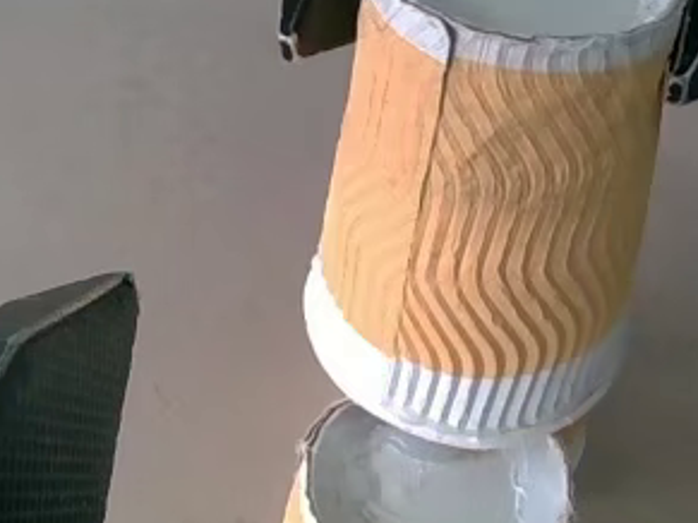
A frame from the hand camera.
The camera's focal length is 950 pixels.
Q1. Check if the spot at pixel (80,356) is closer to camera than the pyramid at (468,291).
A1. Yes.

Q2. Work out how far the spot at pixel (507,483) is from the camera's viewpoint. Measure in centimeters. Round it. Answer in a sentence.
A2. Relative to the camera, the spot at pixel (507,483) sits at a depth of 19 centimeters.

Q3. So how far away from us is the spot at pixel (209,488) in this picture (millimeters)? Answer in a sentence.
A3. The depth of the spot at pixel (209,488) is 265 millimeters.

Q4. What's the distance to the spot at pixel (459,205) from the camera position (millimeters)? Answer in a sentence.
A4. Measured from the camera, the spot at pixel (459,205) is 149 millimeters away.

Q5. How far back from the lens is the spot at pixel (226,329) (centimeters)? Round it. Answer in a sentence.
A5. Measured from the camera, the spot at pixel (226,329) is 30 centimeters away.

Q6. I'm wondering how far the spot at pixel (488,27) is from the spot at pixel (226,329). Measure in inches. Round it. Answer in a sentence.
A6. Going straight from the spot at pixel (226,329) to the spot at pixel (488,27) covers 7 inches.

